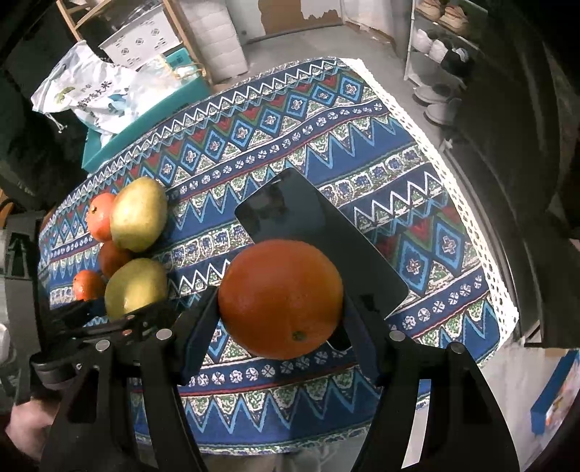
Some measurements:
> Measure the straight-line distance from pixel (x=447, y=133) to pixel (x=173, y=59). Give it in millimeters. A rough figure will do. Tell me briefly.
My estimate is 945 millimeters.
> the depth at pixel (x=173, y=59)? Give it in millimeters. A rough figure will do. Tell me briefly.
442 millimeters or so.
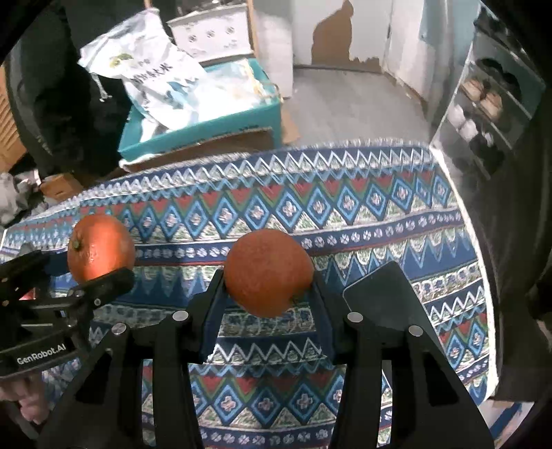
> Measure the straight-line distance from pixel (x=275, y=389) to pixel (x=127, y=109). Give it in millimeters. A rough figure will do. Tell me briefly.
My estimate is 653 millimeters.
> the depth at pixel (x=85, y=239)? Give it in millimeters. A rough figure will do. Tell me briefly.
106 millimeters or so.
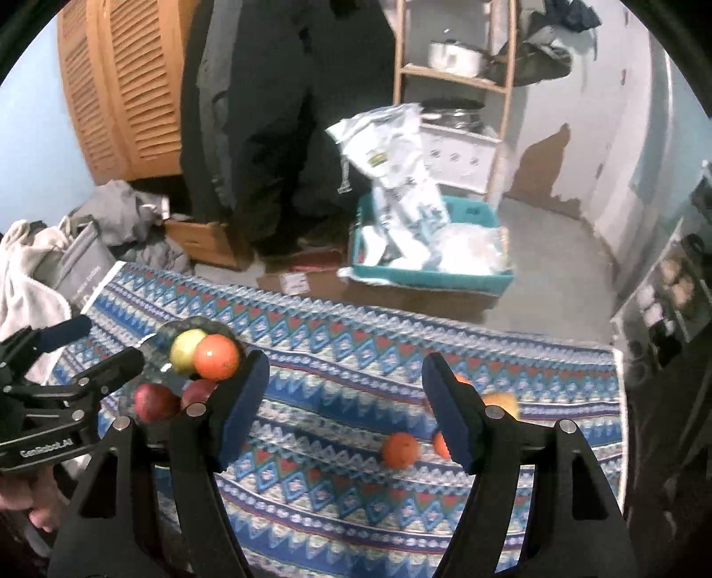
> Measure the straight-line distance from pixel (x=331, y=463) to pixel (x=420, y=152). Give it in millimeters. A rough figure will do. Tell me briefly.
My estimate is 619 millimeters.
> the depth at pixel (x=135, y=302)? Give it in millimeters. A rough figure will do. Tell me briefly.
455 millimeters or so.
